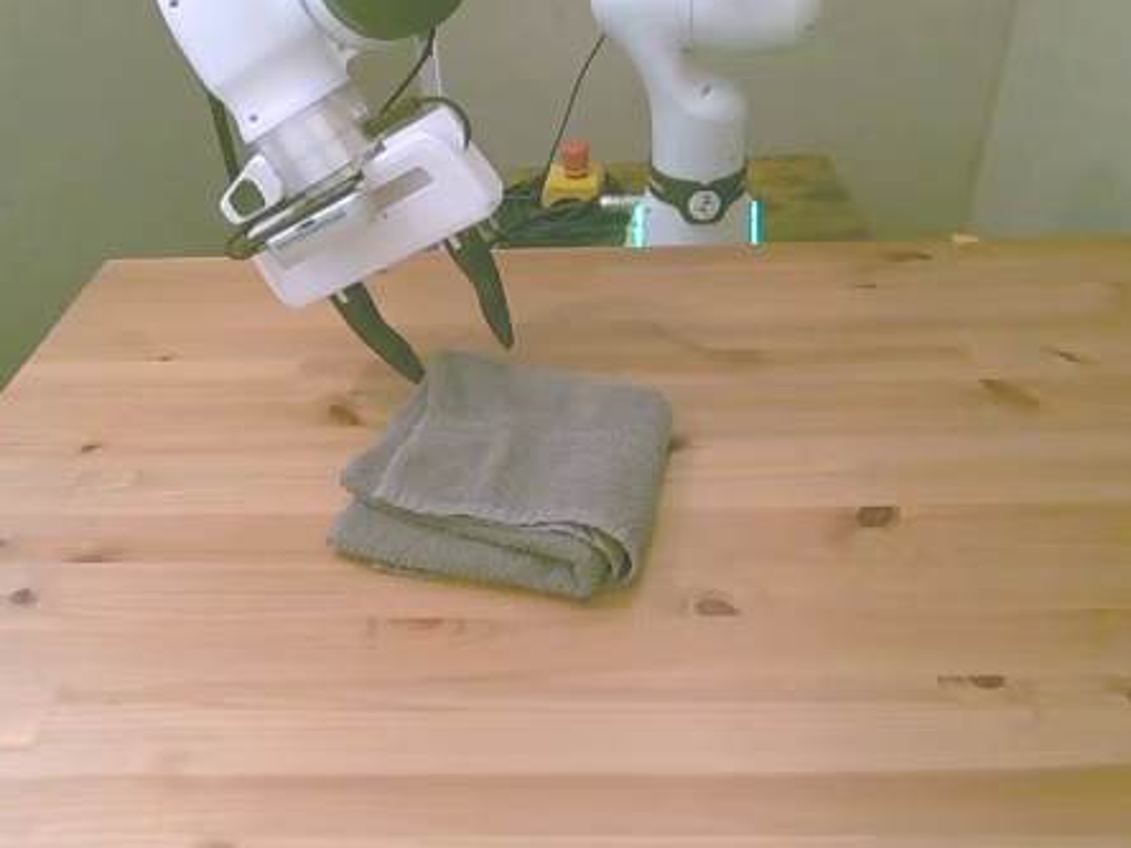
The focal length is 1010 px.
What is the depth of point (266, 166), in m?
0.695
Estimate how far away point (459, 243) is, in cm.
72.2
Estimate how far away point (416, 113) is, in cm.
68.9
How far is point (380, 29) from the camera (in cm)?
62.9
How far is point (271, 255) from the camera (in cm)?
75.8
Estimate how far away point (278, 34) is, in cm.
66.1
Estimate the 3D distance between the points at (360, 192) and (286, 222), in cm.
6.5
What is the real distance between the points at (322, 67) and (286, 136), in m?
0.054
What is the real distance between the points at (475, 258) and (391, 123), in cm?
11.3
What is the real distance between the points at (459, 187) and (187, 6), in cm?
20.8
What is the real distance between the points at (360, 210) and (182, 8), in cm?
17.4
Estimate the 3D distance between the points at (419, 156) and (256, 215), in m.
0.134
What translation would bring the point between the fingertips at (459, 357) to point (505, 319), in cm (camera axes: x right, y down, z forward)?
3.7, -3.0, -2.2
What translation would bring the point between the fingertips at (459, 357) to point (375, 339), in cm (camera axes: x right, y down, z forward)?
-6.5, -1.4, -0.2
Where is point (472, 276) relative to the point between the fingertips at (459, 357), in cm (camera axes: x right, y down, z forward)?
1.4, -6.1, -5.2
